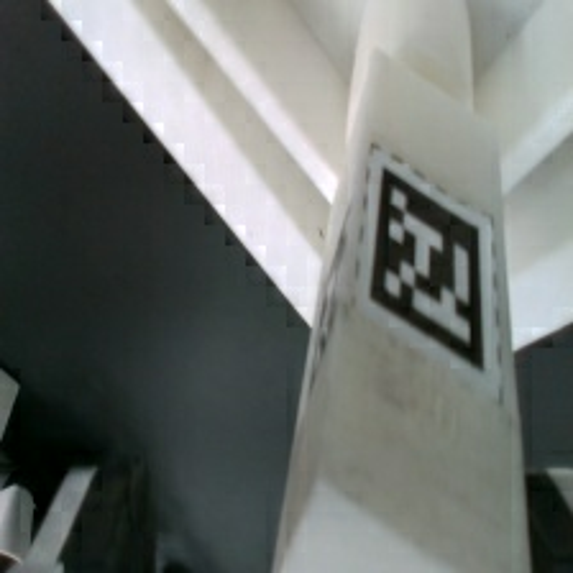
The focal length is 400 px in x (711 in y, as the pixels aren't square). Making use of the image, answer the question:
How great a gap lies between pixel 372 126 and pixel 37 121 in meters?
0.169

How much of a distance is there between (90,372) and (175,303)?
110mm

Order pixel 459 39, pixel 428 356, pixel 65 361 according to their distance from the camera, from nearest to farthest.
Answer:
1. pixel 428 356
2. pixel 459 39
3. pixel 65 361

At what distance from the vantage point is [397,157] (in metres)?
0.084

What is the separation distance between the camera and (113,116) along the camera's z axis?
0.174 m

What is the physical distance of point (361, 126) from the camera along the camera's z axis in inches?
3.50

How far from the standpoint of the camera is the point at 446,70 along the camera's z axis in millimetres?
107

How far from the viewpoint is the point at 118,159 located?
186 mm

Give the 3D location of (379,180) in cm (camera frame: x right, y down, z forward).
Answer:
(1.8, -1.1, 8.0)

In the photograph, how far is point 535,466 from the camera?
224mm

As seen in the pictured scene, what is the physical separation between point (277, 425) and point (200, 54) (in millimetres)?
178

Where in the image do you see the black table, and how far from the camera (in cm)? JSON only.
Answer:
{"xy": [129, 333], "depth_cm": 25.9}

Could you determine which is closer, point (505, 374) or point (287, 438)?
point (505, 374)

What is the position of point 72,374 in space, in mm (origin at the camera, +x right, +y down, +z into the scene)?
(-165, 40, 307)

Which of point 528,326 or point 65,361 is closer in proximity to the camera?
point 528,326

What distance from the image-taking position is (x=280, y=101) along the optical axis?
115 mm

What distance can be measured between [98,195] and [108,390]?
0.131m

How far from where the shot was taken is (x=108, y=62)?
0.121m
